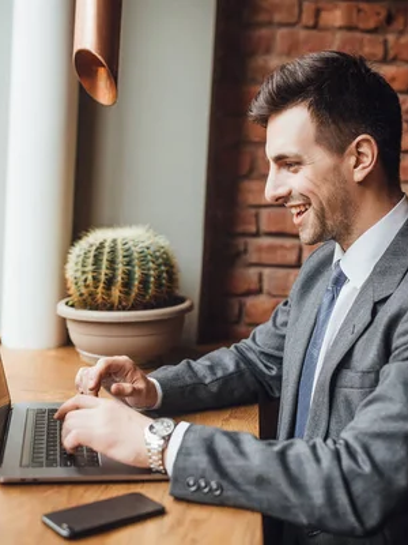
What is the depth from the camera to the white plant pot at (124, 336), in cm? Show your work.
Opposite edges: (56, 309), (192, 308)
Physical span parallel to the image plane ≈ 34.3 cm
Span in pixels = √((192 − 56)² + (309 − 308)²) = 136 px
Focal length ≈ 730 px
Depth = focal length × physical span ÷ span in pixels = 730 × 34.3 ÷ 136 = 184.1 cm
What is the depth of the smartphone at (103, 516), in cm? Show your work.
Opposite edges: (49, 528), (158, 502)
Physical span parallel to the image plane ≈ 15.5 cm
Span in pixels = √((158 − 49)² + (528 − 502)²) = 112 px
Depth = focal length × physical span ÷ span in pixels = 730 × 15.5 ÷ 112 = 101.0 cm
